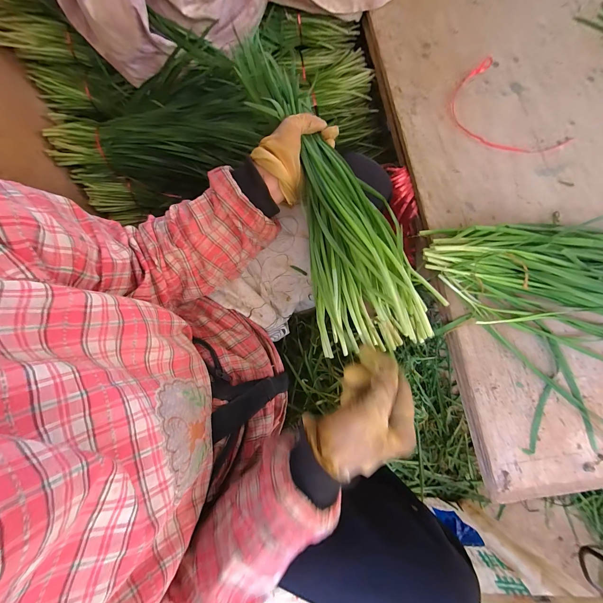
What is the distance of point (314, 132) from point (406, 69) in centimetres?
26.7

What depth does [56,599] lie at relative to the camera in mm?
142

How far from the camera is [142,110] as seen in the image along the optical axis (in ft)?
1.754

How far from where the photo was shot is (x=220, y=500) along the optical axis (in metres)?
0.291

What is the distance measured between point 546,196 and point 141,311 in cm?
55.4

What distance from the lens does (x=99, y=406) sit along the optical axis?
0.611 ft

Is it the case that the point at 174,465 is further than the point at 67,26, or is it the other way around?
the point at 67,26

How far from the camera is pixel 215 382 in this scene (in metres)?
0.332

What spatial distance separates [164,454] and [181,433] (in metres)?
0.025

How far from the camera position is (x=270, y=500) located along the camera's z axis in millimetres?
244

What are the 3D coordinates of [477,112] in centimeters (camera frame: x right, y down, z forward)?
(28.1, -30.2, 42.8)

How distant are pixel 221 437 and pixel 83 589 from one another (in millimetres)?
166

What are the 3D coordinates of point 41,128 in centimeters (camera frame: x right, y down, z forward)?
(-51.3, -34.2, 53.0)

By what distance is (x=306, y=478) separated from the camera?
0.238 m

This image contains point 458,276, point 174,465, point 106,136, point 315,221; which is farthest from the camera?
point 106,136

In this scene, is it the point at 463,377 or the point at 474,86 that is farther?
the point at 474,86

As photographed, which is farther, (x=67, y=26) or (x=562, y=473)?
(x=67, y=26)

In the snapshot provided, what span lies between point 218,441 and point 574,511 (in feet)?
2.890

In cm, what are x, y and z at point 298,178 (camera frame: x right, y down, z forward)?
(-0.4, -14.4, 31.4)

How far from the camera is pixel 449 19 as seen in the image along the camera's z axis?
46.8cm

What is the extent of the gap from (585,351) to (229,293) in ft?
1.568

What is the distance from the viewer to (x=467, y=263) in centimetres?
34.3

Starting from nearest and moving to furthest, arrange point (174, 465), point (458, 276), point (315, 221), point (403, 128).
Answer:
point (174, 465) < point (315, 221) < point (458, 276) < point (403, 128)
